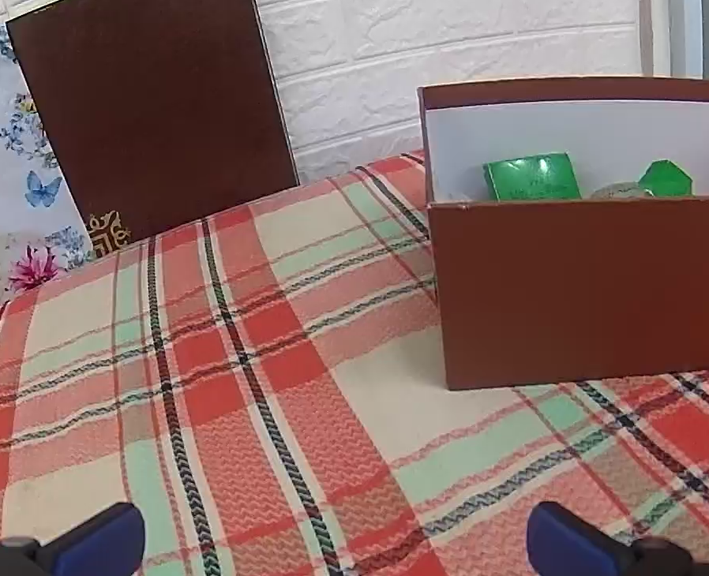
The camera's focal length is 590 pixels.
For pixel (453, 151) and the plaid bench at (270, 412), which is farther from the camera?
Pixel (453, 151)
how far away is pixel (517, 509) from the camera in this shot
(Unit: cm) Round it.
About 23 cm
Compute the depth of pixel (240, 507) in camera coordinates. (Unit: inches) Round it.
About 10 in
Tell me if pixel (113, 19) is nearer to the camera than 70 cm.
Yes
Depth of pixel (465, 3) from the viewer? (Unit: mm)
About 573 mm
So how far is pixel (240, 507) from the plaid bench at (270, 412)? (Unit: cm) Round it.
About 6 cm
